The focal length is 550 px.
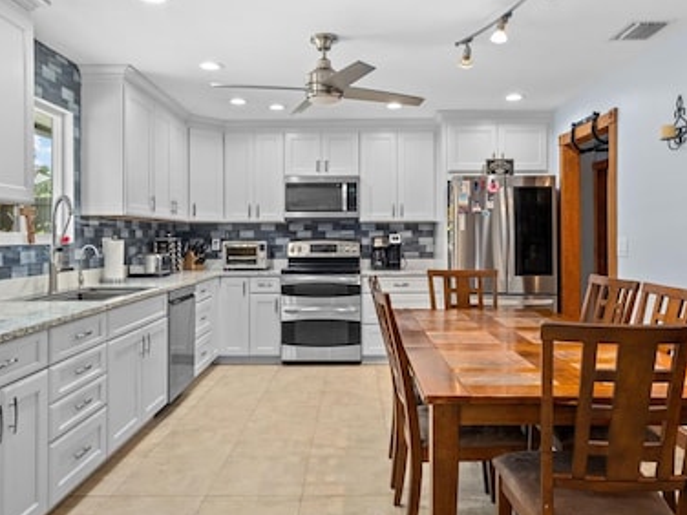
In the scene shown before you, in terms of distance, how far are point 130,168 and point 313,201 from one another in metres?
1.85

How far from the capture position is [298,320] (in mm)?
4953

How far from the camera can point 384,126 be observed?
5.31 meters

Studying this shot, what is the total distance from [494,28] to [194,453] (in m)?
2.84

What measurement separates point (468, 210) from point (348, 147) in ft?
4.36

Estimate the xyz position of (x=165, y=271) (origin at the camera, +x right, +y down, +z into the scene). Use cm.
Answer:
(-147, 11, 455)

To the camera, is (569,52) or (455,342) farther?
(569,52)

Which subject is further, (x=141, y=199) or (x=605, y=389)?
(x=141, y=199)

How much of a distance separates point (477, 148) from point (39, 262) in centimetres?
371

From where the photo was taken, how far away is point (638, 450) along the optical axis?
1378 millimetres

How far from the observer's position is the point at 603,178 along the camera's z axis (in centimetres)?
582

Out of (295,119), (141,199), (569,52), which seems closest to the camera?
(569,52)

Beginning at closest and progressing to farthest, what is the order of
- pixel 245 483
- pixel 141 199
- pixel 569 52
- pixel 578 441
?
pixel 578 441 → pixel 245 483 → pixel 569 52 → pixel 141 199

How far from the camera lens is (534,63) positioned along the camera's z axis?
3662mm

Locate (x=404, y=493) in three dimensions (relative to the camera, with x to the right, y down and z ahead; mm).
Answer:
(288, 1109, 2624)

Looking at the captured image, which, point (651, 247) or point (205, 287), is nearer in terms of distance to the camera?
point (651, 247)

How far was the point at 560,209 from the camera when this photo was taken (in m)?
4.85

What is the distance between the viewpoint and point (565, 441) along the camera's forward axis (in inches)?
86.1

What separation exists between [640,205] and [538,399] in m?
2.62

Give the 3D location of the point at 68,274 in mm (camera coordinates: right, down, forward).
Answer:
(-1713, 105, 3437)

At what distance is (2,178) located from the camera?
7.91 ft

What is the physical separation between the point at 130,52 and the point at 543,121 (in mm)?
3619

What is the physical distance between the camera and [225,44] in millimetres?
3271
